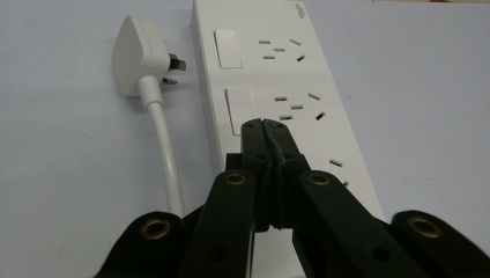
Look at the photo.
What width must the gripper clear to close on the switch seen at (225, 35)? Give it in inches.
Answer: 0.5 in
